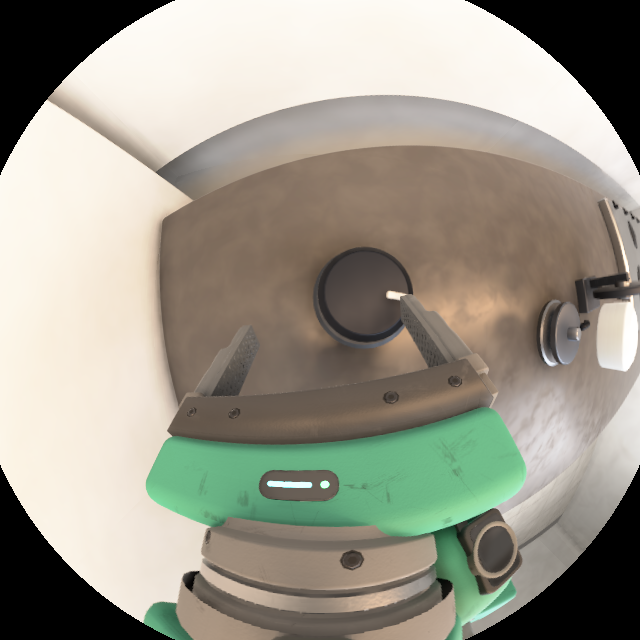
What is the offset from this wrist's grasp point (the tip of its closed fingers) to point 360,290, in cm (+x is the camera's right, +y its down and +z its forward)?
(3.0, -2.6, 2.0)

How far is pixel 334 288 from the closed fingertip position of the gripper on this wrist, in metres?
0.037

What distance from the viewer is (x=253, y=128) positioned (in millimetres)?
363

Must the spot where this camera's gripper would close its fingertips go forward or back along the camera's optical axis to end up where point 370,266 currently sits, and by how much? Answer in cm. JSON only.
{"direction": "forward", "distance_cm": 1.9}

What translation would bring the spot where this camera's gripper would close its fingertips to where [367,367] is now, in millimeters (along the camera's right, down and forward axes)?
(48, 50, 71)

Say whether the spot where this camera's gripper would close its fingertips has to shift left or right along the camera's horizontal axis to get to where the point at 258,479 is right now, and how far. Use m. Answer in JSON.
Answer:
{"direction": "left", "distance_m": 0.019}

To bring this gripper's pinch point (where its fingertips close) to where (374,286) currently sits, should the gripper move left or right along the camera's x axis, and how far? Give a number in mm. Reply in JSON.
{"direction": "right", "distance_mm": 41}

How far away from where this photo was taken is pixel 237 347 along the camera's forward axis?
0.129m

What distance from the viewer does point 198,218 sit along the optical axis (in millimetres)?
258

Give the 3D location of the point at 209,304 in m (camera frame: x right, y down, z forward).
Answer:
(-0.145, -0.020, 0.251)

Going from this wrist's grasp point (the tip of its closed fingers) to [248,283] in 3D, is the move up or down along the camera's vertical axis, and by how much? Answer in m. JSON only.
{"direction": "up", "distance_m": 0.046}

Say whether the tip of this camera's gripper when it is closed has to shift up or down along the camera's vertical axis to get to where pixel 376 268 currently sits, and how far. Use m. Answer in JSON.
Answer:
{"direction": "up", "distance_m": 0.045}

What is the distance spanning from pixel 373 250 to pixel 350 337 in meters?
0.078

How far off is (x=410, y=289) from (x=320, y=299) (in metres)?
0.079

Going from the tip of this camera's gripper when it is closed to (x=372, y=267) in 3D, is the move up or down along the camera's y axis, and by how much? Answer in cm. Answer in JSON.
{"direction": "up", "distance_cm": 4.6}

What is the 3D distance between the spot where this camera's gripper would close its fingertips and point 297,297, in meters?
0.091

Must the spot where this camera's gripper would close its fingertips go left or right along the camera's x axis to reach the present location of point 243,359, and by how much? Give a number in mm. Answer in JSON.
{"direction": "left", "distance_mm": 55}

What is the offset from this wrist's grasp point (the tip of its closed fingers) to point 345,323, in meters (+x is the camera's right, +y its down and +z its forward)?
(0.017, 0.001, 0.022)

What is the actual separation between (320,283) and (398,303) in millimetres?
69

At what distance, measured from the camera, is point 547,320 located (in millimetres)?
175
